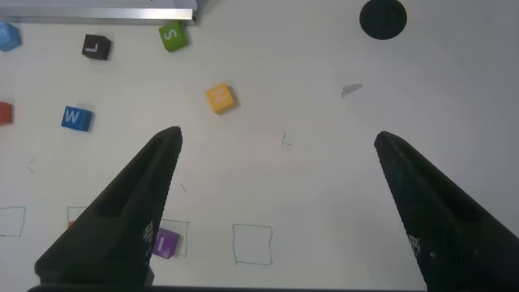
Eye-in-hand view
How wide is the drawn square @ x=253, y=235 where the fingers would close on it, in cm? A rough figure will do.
about 5 centimeters
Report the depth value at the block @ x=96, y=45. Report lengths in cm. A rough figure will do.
about 36 centimeters
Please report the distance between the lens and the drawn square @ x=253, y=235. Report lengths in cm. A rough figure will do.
about 33 centimeters
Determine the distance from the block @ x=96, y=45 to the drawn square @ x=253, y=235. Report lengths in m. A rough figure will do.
about 0.33 meters
